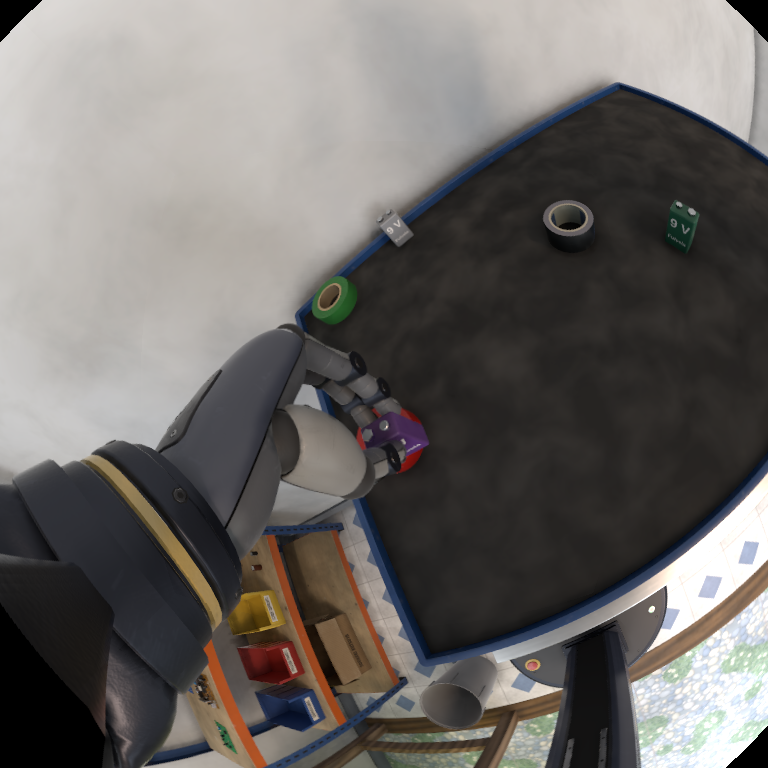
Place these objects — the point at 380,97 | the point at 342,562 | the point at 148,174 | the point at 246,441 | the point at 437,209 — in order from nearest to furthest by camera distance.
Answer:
the point at 246,441 < the point at 148,174 < the point at 380,97 < the point at 437,209 < the point at 342,562

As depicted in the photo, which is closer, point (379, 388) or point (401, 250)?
point (379, 388)

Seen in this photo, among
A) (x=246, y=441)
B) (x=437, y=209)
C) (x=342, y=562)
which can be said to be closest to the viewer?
(x=246, y=441)

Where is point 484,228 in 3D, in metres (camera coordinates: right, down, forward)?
(0.112, -0.173, 0.302)

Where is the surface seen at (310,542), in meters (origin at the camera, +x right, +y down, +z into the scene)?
(-0.367, 0.792, 1.380)

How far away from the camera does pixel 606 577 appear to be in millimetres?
153

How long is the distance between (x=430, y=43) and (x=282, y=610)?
58.02 inches

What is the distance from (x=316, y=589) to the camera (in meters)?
1.27

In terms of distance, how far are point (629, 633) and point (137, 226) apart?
134.2cm

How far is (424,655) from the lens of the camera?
195mm

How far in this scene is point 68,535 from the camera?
2.8 cm

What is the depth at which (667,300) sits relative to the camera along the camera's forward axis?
17.6 cm

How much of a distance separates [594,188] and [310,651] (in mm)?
1401

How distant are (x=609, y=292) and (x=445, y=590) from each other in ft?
0.95

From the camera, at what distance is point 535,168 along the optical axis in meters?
0.28

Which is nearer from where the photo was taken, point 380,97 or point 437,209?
point 380,97

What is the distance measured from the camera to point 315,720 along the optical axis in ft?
1.98

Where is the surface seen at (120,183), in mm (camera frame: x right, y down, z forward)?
(-288, -219, 198)

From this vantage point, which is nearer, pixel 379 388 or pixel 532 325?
pixel 379 388

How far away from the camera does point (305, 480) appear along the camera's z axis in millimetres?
101

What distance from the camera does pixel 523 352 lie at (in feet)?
0.80

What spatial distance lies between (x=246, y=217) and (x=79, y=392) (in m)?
0.44

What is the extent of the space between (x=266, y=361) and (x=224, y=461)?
0.04 m
